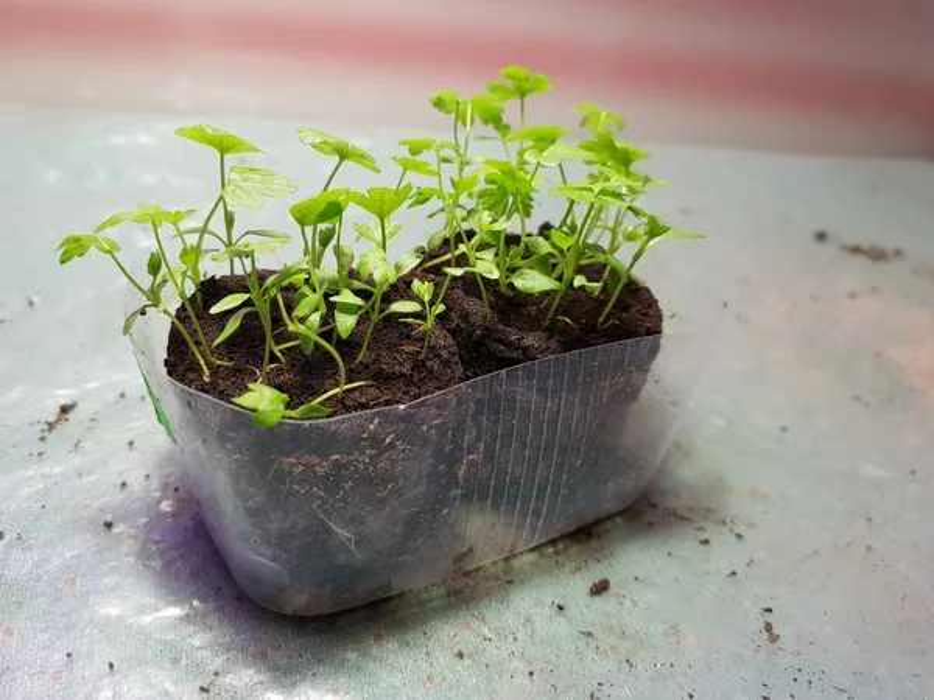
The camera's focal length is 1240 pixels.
The thin green stem at (182,296) appears at a camera distance of 278 millimetres.
The vector from the thin green stem at (182,296) to the surface at (252,189) has a length of 35 millimetres.
The clump of soil at (403,344) and the recycled bottle planter at (422,472) are 30 millimetres apart.
A straight line from the young sprout at (277,405) to the surface at (105,512) would be 88 millimetres long.
